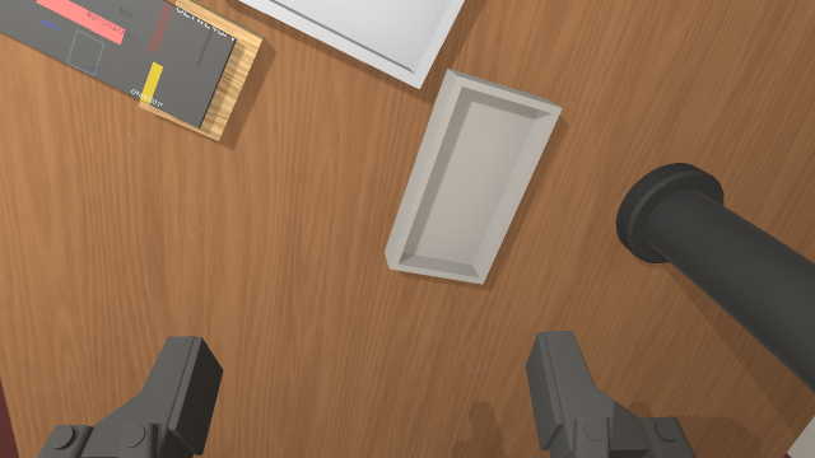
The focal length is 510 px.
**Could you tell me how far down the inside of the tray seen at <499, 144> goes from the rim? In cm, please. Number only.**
2

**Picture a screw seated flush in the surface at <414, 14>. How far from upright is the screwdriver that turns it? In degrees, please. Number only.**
0

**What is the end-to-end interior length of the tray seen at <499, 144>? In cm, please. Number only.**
14

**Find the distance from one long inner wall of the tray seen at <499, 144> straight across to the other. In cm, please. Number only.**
7

